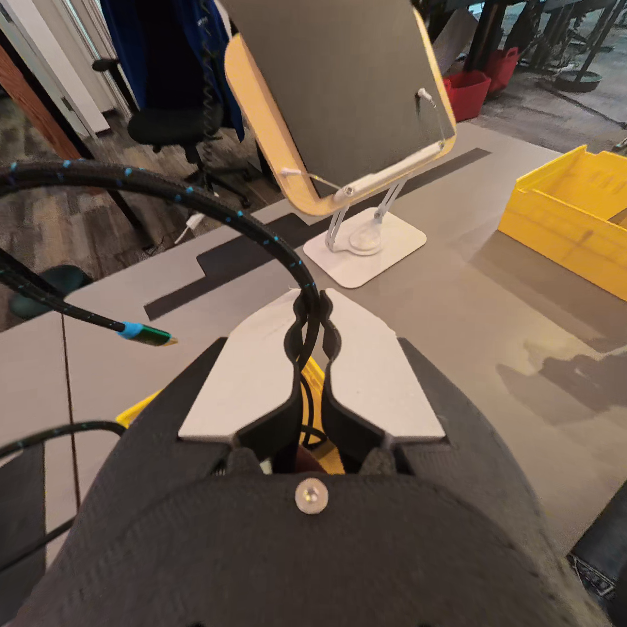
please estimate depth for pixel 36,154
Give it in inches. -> 109.6
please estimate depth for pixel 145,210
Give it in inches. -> 78.5
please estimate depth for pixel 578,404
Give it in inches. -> 13.7
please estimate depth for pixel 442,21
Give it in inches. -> 111.5
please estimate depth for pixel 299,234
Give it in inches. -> 23.6
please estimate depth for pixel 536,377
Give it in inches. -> 14.6
